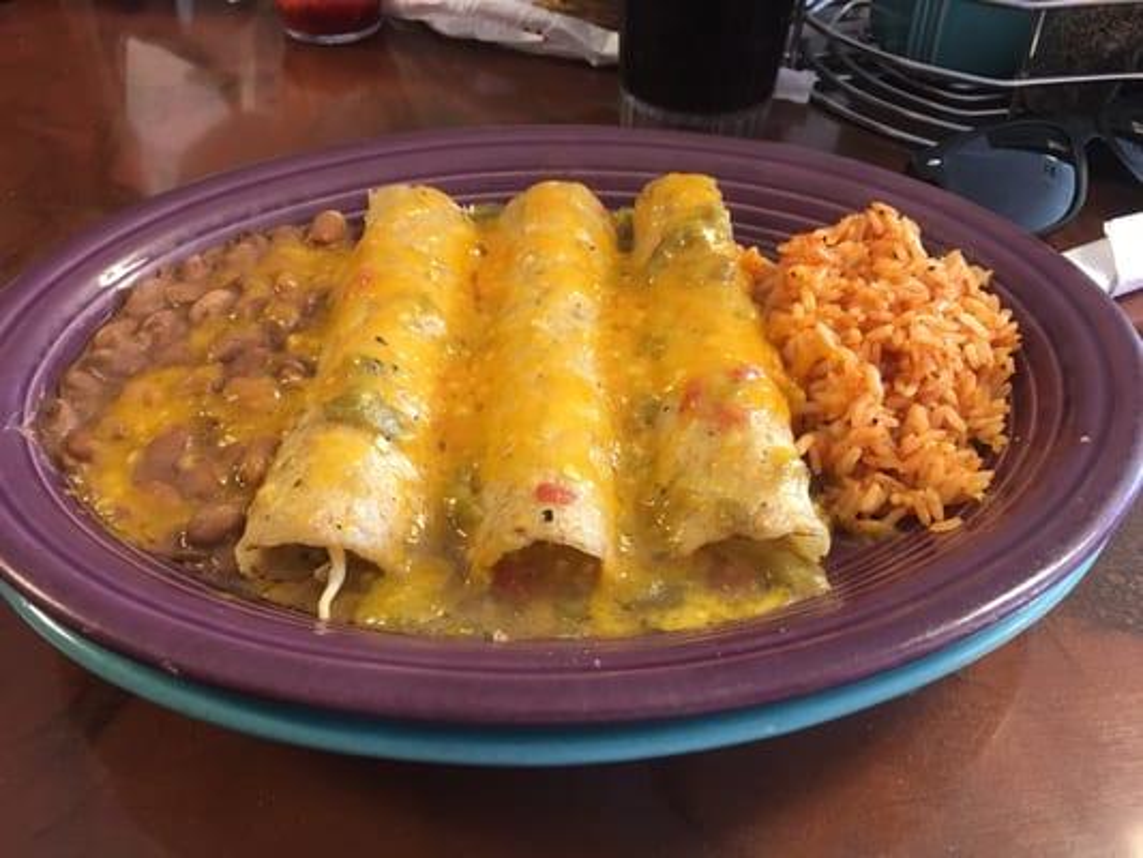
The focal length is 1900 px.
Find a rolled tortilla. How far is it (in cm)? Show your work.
Location: (369, 400)
Edge pixels: (322, 614), (438, 194)
Span in pixels = √((438 - 322)² + (614 - 194)²) = 436 px
Actual span ≈ 12.0 cm
Depth = focal length × actual span / span in pixels = 1900 × 12.0 / 436 = 52.3 cm
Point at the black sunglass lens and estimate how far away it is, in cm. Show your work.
Location: (1015, 172)
Edge pixels: (923, 159), (1077, 183)
Span in pixels = √((1077 - 923)² + (183 - 159)²) = 156 px
Actual span ≈ 5.8 cm
Depth = focal length × actual span / span in pixels = 1900 × 5.8 / 156 = 70.6 cm
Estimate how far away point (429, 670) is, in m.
0.447
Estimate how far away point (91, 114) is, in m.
0.797
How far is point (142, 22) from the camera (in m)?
0.902
